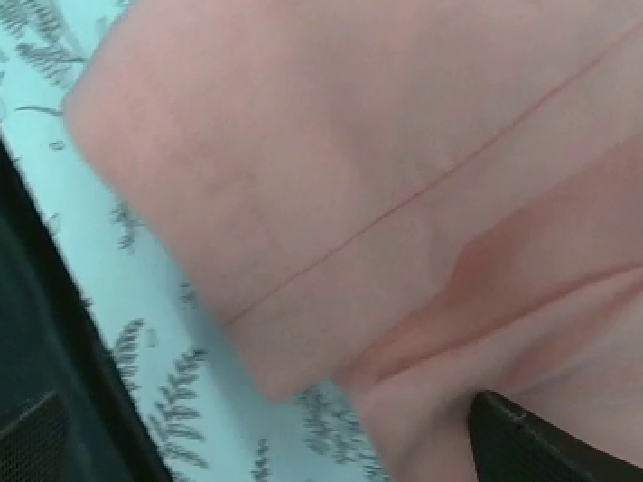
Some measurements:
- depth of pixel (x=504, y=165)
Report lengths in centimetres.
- 14.0 centimetres.
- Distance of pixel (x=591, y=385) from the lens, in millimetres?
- 143 millimetres.
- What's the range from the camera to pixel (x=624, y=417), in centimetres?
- 14.3 centimetres.
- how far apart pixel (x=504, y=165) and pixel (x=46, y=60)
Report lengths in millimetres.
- 123 millimetres.
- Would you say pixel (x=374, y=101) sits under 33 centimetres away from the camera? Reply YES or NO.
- YES.
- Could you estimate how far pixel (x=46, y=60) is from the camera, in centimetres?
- 18.8 centimetres.
